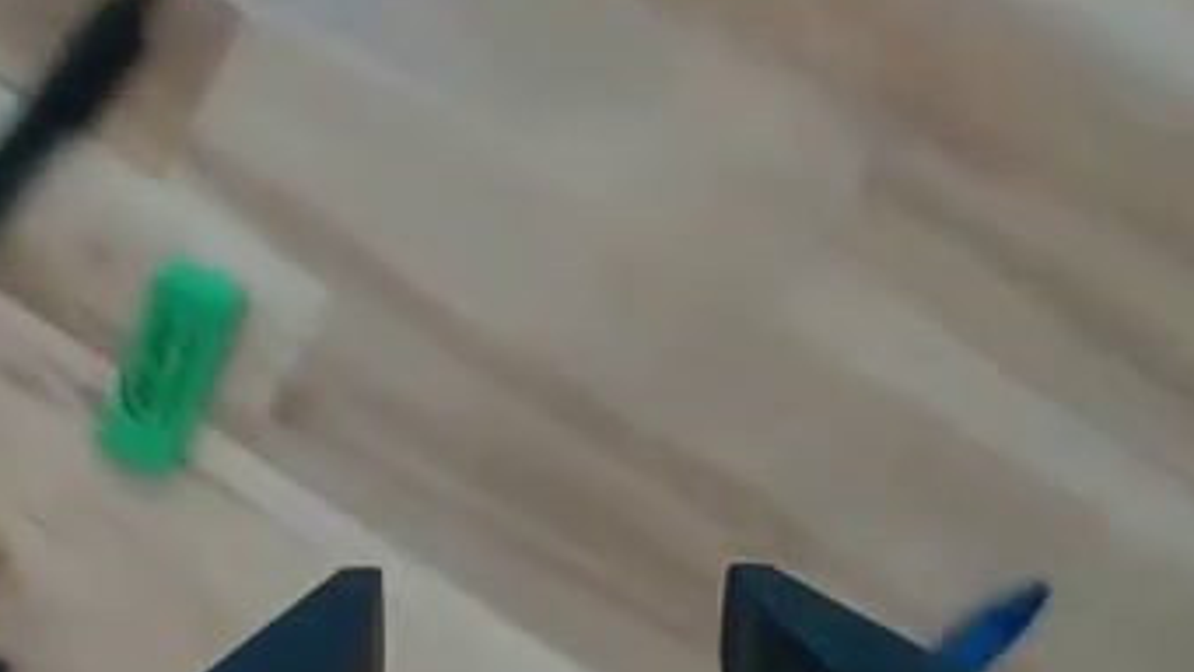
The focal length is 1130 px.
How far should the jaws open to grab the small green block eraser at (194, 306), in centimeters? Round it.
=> 2 centimeters
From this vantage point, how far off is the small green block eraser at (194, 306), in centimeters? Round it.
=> 26 centimeters
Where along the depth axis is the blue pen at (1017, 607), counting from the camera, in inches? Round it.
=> 9 inches
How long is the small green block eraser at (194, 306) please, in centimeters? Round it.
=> 5 centimeters
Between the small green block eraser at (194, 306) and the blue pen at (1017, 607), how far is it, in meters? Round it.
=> 0.19 meters
